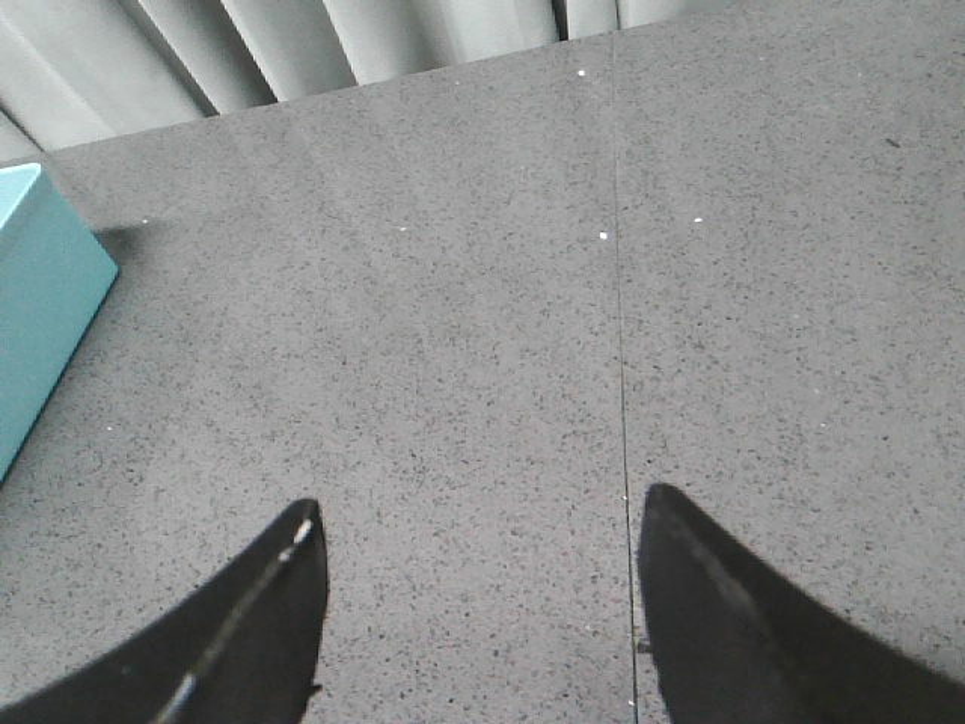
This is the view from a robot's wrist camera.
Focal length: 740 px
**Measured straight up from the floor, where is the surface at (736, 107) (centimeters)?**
~0.0 centimeters

